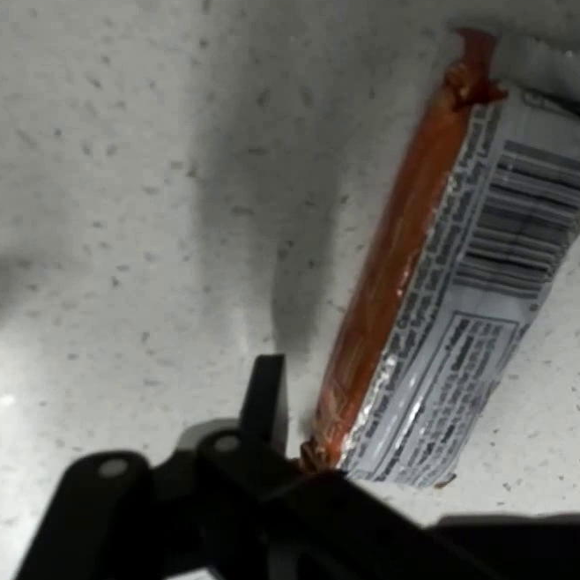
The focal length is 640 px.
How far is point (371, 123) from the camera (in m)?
0.146
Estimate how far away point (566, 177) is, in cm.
13.3
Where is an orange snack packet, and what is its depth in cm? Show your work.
Position in the image: (449, 285)
Edges: (379, 481), (556, 49)
Size in pixels = √((556 - 379)² + (481 - 49)²) = 467 px
True size ≈ 10.9 cm
Depth = focal length · true size / size in pixels = 640 · 10.9 / 467 = 14.9 cm
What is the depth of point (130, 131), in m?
0.136
